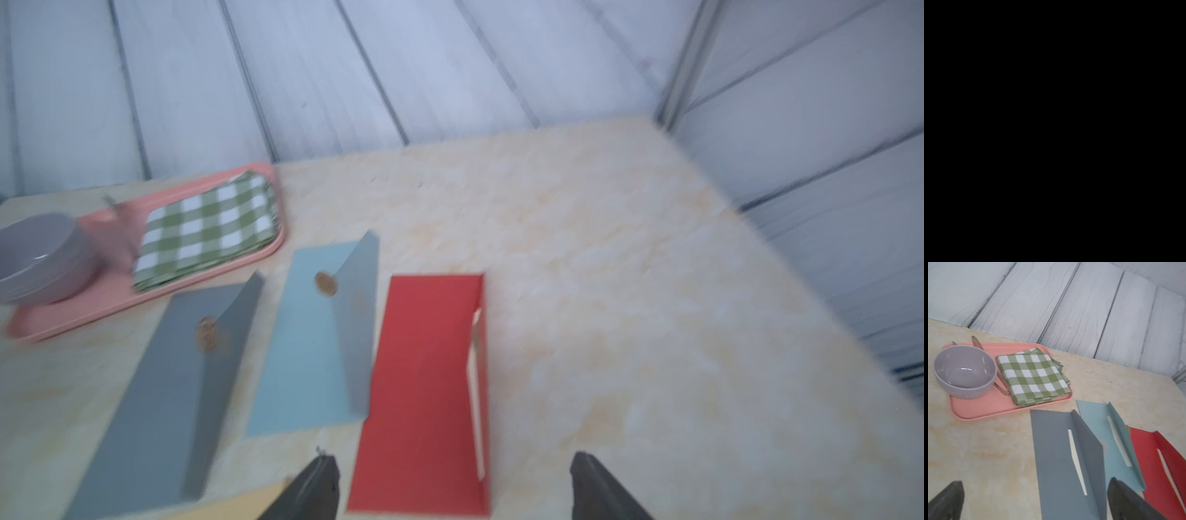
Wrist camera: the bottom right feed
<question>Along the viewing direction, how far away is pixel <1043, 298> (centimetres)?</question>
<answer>46.1 cm</answer>
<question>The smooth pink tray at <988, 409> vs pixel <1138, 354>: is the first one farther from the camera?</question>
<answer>no</answer>
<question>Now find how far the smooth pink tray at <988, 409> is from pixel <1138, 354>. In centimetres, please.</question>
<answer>63.4 cm</answer>
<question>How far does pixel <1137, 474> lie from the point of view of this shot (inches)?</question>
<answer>14.8 in</answer>
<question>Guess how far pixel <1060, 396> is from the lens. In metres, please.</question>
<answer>0.421 m</answer>
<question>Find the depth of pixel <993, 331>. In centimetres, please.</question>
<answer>46.7 cm</answer>
